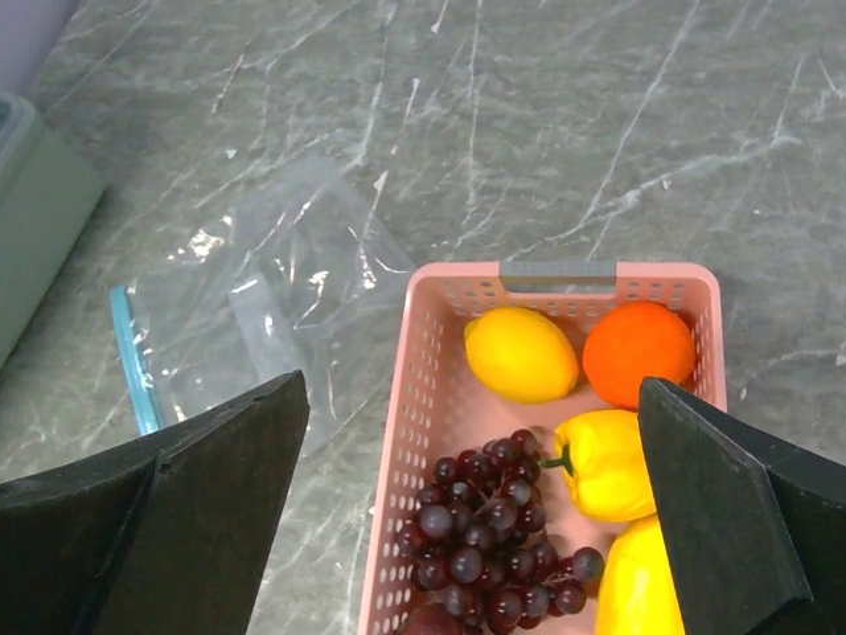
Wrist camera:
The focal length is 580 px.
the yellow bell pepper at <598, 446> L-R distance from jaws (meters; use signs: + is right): +0.070
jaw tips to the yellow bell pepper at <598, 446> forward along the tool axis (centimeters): 8.5
